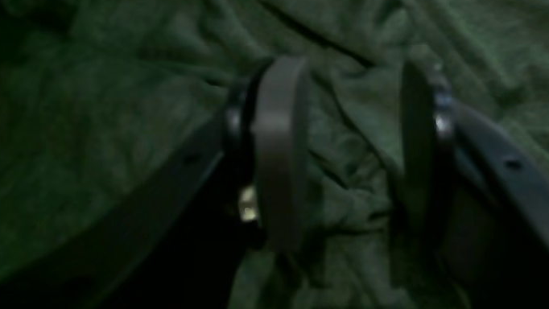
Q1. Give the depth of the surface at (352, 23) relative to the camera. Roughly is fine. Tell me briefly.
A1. 197 mm, roughly.

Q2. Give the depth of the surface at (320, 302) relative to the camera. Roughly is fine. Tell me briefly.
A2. 166 mm, roughly.

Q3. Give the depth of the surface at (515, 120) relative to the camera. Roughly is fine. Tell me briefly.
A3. 169 mm, roughly.

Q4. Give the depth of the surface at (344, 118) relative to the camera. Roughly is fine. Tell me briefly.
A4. 193 mm, roughly.

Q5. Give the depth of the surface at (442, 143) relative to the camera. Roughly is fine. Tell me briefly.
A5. 82 mm, roughly.

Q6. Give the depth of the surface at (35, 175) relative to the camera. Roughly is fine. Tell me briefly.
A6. 243 mm, roughly.

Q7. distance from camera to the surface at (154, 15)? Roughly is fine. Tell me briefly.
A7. It's 239 mm away.

